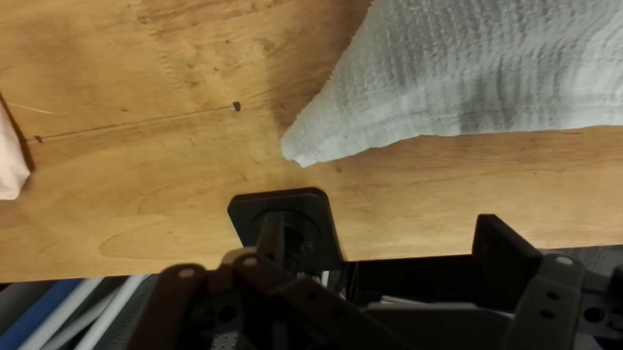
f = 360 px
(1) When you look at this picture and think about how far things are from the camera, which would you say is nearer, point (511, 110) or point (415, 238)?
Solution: point (511, 110)
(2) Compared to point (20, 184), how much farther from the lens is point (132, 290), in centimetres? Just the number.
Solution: 53.9
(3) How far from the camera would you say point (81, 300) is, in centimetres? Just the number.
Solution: 70.8
